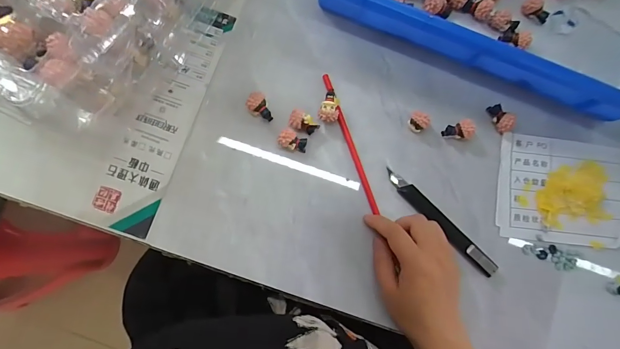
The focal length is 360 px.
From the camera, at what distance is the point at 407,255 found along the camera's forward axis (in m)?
0.32

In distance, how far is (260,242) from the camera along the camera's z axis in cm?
35.5

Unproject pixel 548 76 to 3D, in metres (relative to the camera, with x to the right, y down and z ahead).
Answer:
(0.234, -0.096, 0.354)

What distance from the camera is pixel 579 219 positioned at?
1.213ft

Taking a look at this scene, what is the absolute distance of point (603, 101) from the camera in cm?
35.8

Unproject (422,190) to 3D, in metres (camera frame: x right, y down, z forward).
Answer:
(0.114, 0.016, 0.366)

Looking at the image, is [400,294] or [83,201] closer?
[400,294]

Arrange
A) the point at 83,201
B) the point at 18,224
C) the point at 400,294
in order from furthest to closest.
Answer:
1. the point at 18,224
2. the point at 83,201
3. the point at 400,294

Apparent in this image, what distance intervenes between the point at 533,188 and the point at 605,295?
0.14 meters

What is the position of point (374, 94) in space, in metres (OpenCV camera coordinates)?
(0.068, -0.085, 0.382)

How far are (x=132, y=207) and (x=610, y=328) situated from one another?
0.52 meters

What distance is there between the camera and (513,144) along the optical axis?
1.244 ft

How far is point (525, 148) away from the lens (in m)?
0.38

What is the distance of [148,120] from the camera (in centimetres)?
36.6

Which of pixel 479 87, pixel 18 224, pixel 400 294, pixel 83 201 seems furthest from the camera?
pixel 18 224

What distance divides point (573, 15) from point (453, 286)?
0.34 meters

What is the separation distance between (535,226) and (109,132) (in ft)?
1.44

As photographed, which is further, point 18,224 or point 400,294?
point 18,224

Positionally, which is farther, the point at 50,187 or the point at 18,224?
the point at 18,224

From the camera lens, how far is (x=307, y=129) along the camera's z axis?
36.1cm

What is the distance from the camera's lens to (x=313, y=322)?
0.982ft

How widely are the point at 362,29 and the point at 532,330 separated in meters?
0.36

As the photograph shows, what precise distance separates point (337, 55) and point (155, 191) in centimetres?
23.4
